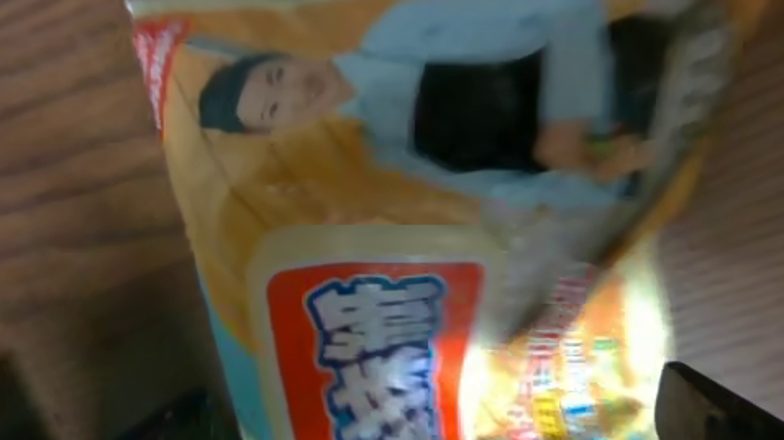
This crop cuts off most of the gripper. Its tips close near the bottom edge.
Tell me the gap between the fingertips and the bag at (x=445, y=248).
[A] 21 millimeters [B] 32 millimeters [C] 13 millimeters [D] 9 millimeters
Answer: B
